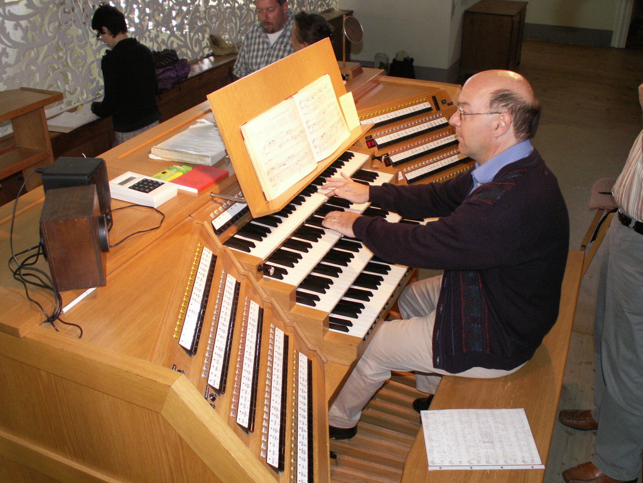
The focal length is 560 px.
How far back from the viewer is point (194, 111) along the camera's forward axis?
325 cm

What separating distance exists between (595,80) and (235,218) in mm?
8164

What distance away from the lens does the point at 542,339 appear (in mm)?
2402

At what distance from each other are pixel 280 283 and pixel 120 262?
624mm

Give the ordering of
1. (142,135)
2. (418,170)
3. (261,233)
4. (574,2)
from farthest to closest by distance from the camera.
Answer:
(574,2) > (418,170) > (142,135) > (261,233)

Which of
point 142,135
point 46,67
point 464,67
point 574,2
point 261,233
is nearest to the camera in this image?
point 261,233

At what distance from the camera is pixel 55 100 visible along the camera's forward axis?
4.09 m

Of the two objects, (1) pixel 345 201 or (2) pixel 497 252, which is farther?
(1) pixel 345 201

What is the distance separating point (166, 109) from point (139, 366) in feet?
14.5

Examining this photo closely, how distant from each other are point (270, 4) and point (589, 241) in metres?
2.98

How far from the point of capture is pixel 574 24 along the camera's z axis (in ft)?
34.7

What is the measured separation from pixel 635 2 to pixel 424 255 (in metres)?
10.4

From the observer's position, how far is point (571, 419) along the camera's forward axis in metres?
2.99

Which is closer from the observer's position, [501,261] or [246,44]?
[501,261]

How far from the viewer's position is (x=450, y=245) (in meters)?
2.03

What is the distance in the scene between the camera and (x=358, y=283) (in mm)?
2547

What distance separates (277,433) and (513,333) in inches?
38.4

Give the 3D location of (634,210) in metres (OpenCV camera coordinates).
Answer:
(1.32, -0.13, 2.34)

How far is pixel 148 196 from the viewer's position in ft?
7.54

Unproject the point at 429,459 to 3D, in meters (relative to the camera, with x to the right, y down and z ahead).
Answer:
(0.37, 0.75, 1.91)

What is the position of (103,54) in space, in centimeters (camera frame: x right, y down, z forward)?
(-200, -171, 509)

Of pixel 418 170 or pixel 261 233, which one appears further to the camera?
pixel 418 170

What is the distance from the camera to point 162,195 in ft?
7.62
